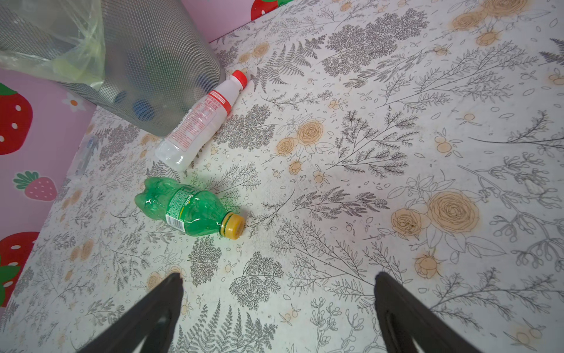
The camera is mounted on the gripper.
> So, the red cap at pixel column 238, row 74 or the white plastic bottle, which would you say is farther from the gripper's fingertips?
The red cap.
> What 3D move in camera directions (left/right, up/down, forward/back) takes the yellow cap at pixel column 233, row 222 to the position of the white plastic bottle at pixel column 181, row 145? Answer in centimeters. No need to be exact.
10 cm left; 10 cm up; 6 cm forward.
